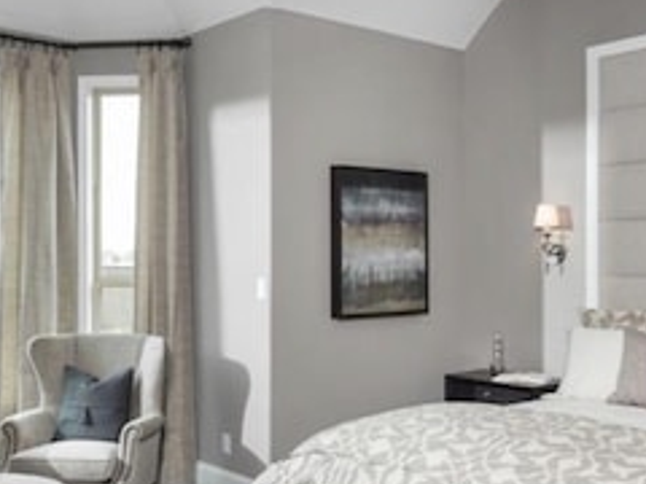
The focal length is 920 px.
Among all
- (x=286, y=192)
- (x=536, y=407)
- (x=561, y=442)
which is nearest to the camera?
(x=561, y=442)

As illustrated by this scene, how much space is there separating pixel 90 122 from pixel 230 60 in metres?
1.06

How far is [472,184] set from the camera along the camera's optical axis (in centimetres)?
593

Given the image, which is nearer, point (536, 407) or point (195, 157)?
point (536, 407)

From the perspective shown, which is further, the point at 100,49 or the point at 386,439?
the point at 100,49

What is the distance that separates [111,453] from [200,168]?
1.87m

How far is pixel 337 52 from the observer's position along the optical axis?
213 inches

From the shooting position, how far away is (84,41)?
19.0 feet

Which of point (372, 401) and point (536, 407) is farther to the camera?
point (372, 401)

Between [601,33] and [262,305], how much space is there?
7.87 ft

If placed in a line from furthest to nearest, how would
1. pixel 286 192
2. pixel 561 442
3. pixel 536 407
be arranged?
pixel 286 192
pixel 536 407
pixel 561 442

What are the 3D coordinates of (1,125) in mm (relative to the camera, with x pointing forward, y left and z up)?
(5497, 1852, 652)

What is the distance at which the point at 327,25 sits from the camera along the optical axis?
5355mm

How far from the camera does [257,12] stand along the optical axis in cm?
519

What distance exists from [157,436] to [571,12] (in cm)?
332

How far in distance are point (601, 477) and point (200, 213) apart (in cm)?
344

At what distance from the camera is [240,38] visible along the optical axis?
17.5 ft

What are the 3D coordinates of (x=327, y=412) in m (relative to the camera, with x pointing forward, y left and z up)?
(5.25, -0.02, -0.99)

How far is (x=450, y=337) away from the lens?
5880mm

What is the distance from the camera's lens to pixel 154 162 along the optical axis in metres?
5.62

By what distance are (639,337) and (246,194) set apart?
7.46 feet

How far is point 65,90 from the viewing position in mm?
5717

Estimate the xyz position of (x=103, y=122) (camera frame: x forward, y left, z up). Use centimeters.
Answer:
(593, 136, 72)
